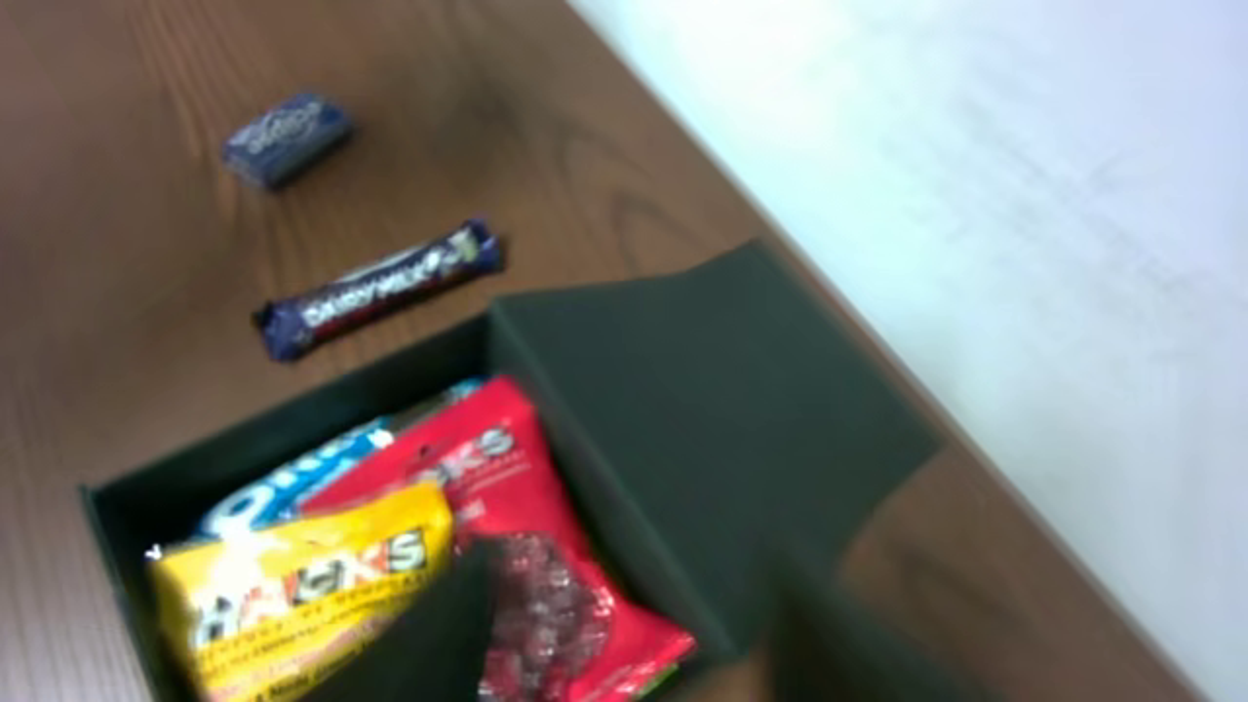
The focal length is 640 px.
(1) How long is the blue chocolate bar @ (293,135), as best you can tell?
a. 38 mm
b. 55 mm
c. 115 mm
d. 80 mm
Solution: d
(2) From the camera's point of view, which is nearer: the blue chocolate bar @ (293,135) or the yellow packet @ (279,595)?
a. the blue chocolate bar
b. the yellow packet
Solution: b
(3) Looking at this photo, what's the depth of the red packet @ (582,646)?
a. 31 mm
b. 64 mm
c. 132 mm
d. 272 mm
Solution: d
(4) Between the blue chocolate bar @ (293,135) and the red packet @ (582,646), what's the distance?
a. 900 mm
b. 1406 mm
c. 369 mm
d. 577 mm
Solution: c
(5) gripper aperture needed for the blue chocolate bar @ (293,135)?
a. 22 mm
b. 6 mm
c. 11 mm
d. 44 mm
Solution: d
